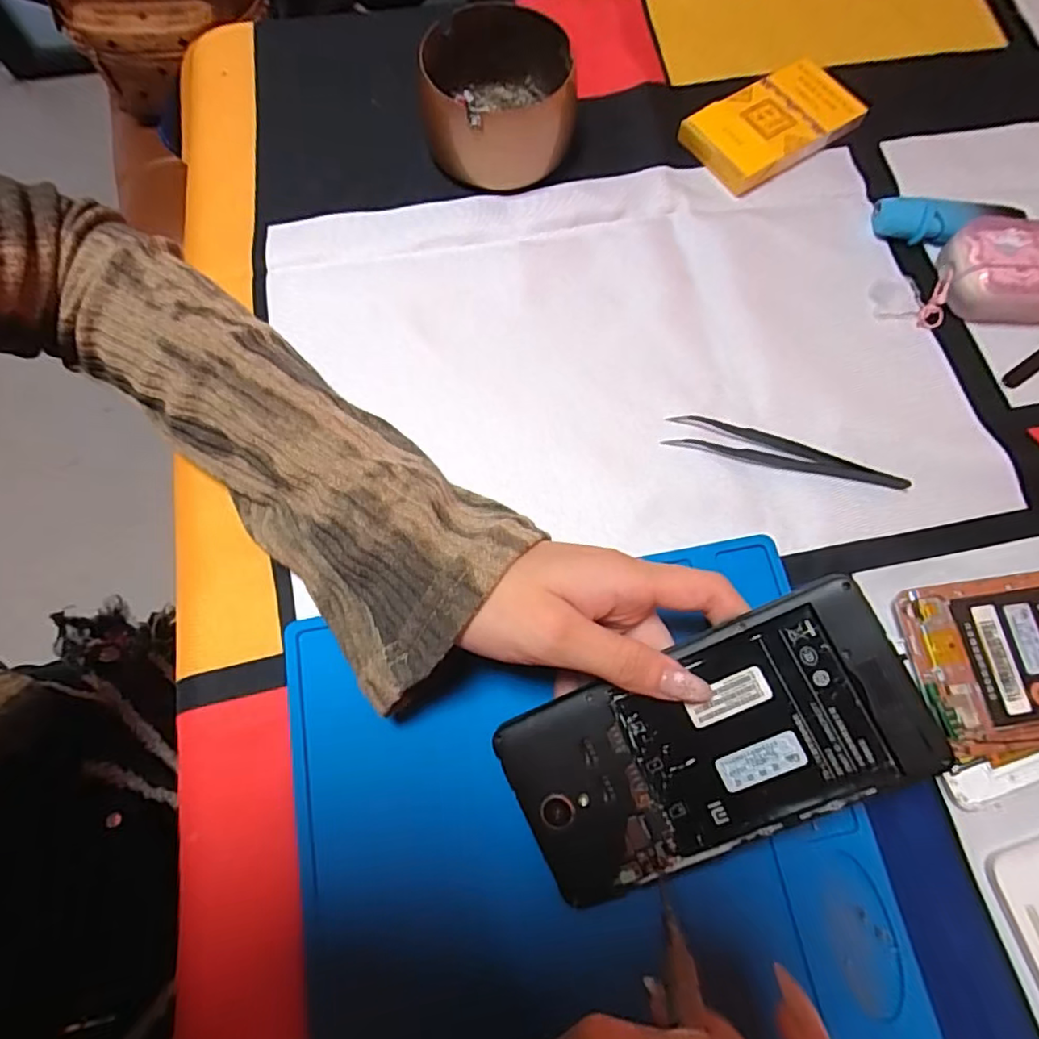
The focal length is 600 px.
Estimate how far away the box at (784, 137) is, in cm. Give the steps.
Edge pixels: (703, 166), (842, 84)
Actual size parallel to the image plane ≈ 9.8 cm
Size in the image = √((842 − 703)² + (166 − 84)²) = 161 px
Distance = focal length × actual size ÷ size in the image = 600 × 9.8 ÷ 161 = 36.5 cm
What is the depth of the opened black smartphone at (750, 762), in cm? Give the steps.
Edge pixels: (531, 834), (903, 667)
Actual size parallel to the image plane ≈ 15.1 cm
Size in the image = √((903 − 531)² + (834 − 667)²) = 408 px
Distance = focal length × actual size ÷ size in the image = 600 × 15.1 ÷ 408 = 22.2 cm
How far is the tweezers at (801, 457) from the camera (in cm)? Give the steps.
Edge pixels: (676, 439), (907, 490)
Actual size parallel to the image plane ≈ 11.7 cm
Size in the image = √((907 − 676)² + (490 − 439)²) = 237 px
Distance = focal length × actual size ÷ size in the image = 600 × 11.7 ÷ 237 = 29.6 cm
